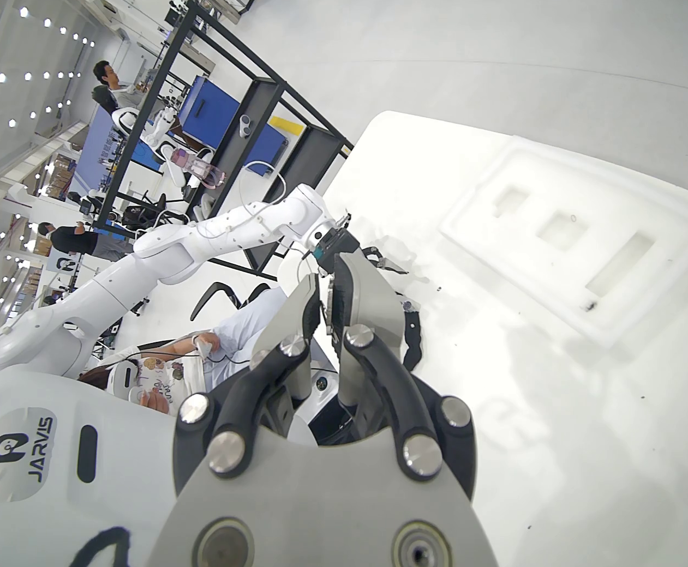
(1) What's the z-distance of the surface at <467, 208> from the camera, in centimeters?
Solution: 47.2 centimeters
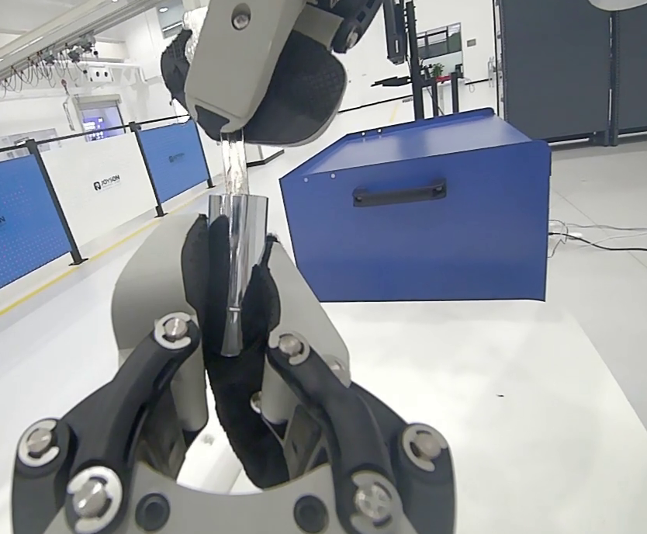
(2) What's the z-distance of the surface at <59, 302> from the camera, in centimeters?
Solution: 241.1 centimeters
